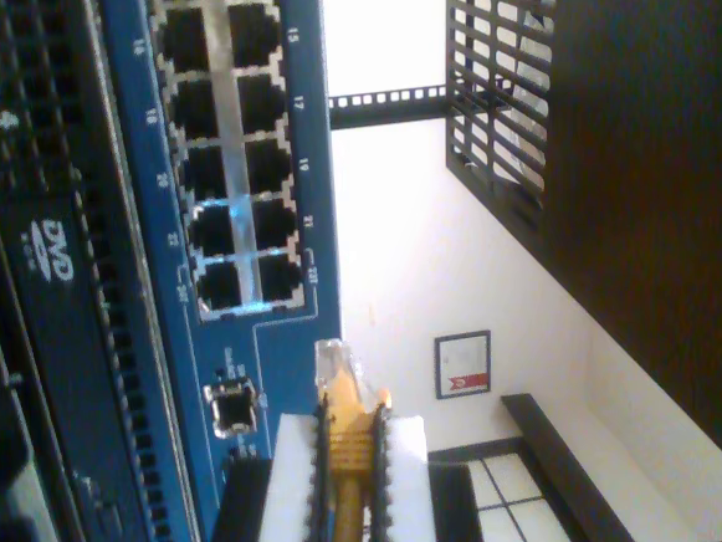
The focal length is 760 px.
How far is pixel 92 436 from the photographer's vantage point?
7.09 inches

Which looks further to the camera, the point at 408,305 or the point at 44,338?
the point at 408,305

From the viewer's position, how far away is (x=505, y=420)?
3023 mm

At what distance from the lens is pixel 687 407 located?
0.317 meters

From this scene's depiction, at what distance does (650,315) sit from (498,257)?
242.1 centimetres

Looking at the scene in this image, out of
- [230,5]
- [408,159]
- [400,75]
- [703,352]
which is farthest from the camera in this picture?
[408,159]

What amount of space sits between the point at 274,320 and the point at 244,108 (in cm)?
5.3

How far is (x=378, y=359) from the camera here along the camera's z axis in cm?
282.3

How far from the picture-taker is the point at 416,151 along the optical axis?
2.502 meters

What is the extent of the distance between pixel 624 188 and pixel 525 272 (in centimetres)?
247.8

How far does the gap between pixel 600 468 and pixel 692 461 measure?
409 millimetres

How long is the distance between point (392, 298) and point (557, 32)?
7.679 feet

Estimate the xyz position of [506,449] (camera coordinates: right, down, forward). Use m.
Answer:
(0.578, 0.709, 3.023)

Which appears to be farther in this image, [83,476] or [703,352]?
[703,352]

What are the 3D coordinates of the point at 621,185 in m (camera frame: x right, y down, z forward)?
(0.118, -0.039, 0.345)

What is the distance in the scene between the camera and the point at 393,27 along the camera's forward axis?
1.894 meters

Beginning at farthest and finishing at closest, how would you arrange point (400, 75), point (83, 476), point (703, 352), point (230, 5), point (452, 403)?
point (452, 403) > point (400, 75) > point (703, 352) > point (83, 476) > point (230, 5)

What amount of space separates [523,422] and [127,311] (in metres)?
2.955

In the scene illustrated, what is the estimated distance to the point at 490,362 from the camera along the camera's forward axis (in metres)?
2.908

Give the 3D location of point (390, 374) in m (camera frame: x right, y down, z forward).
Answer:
(0.113, 0.393, 2.863)

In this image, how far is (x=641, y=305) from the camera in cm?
34.3

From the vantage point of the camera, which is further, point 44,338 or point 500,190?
point 500,190

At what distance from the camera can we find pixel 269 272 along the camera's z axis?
184 mm
